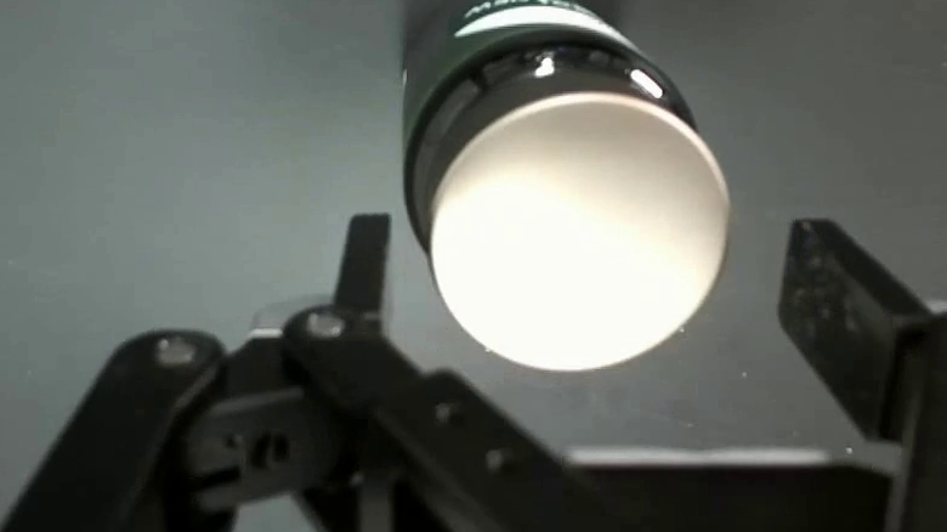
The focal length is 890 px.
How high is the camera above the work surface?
26.2 cm
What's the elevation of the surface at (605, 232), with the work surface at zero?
11.0 cm
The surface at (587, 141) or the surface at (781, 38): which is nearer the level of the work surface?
The surface at (781, 38)
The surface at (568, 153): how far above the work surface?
10.9 cm
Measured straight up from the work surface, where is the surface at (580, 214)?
11.0 cm
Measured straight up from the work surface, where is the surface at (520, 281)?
11.1 cm
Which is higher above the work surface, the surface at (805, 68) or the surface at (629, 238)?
The surface at (629, 238)
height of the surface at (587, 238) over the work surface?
11.0 cm
